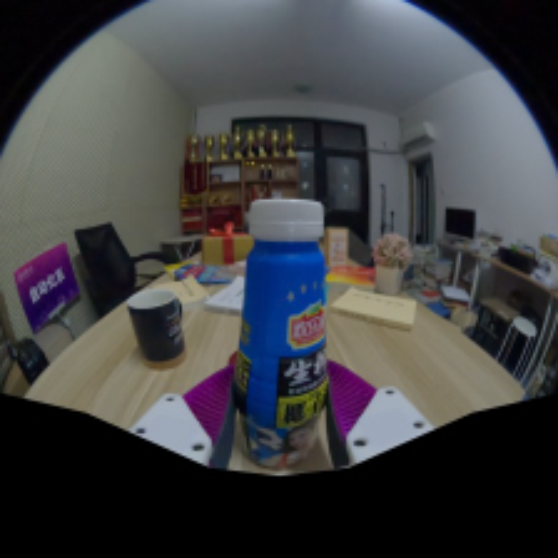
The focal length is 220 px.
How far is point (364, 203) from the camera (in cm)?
341.0
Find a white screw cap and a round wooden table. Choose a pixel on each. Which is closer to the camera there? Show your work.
White screw cap: pixel (285, 220), depth ~ 8.9 cm
Round wooden table: pixel (150, 374), depth ~ 24.8 cm
Comparison: 8.9 < 24.8
Answer: white screw cap
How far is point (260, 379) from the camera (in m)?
0.10
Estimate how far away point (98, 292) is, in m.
1.01
